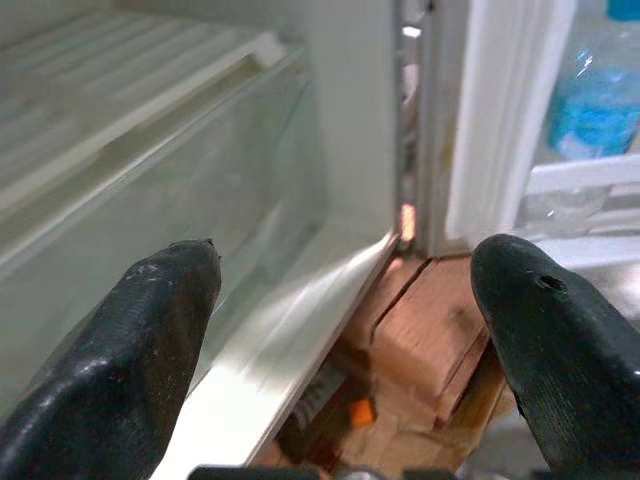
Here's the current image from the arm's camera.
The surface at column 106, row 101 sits 246 millimeters from the camera.
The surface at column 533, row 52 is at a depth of 234 millimeters.
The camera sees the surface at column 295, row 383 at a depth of 364 millimeters.
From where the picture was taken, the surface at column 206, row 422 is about 341 millimeters away.
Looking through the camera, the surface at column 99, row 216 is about 247 millimeters away.
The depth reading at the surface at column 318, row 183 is 465 millimeters.
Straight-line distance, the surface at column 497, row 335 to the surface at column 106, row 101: 255 millimeters.
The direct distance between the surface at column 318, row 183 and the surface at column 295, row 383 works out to 221 millimeters.
